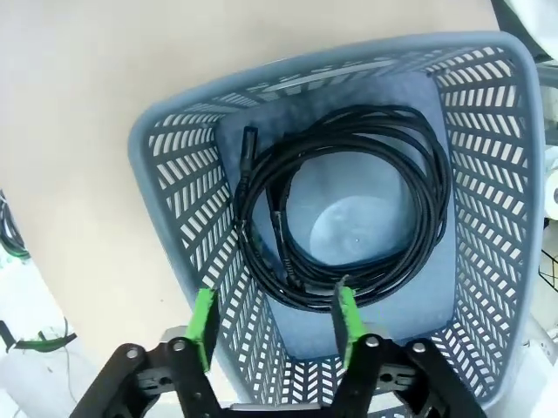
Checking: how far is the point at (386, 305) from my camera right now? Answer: The camera is 312 mm from the point at (386, 305).
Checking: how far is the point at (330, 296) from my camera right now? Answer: I'd say 294 mm.
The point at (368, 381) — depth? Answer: About 79 mm.
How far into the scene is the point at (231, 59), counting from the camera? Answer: Around 242 mm.
